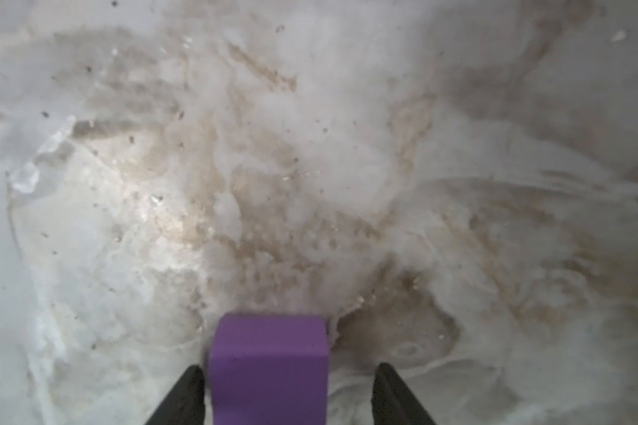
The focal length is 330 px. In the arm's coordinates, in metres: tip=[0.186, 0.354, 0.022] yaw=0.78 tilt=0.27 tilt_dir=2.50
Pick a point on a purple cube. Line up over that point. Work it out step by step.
Purple cube: at (269, 381)
Spot straight below the gripper: (285, 382)
Error right in the picture ≈ -0.004 m
Error up in the picture ≈ 0.006 m
Picture right, in the arm's axes = (cos(yaw), sin(yaw)) = (cos(0.78), sin(0.78)) = (0.711, 0.703)
Picture up, in the arm's axes = (-sin(yaw), cos(yaw)) = (-0.703, 0.711)
Move = error right * picture right + error up * picture up = -0.004 * (0.711, 0.703) + 0.006 * (-0.703, 0.711) = (-0.007, 0.001) m
Target = tip + move = (0.186, 0.354) + (-0.007, 0.001) = (0.179, 0.355) m
Distance to move = sqrt((-0.007)^2 + 0.001^2) = 0.007 m
Lined up before the move (within 0.02 m)? 0.007 < 0.02, so yes
